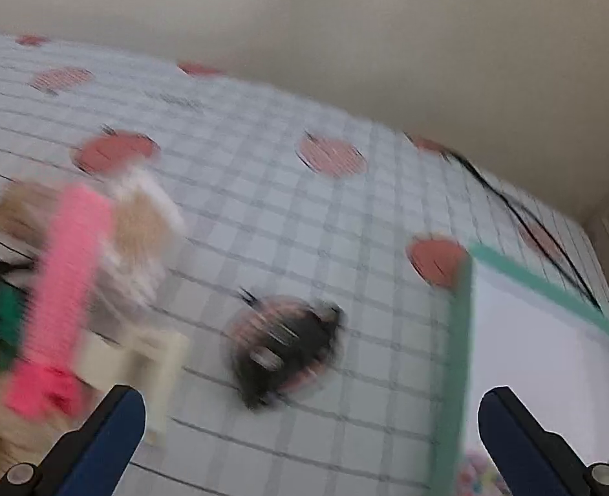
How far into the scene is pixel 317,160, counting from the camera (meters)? 0.369
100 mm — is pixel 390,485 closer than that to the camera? no
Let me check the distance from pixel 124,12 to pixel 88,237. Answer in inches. 20.0
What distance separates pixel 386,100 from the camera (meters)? 0.522
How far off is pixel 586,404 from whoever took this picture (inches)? 9.9
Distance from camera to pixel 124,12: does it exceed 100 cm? no
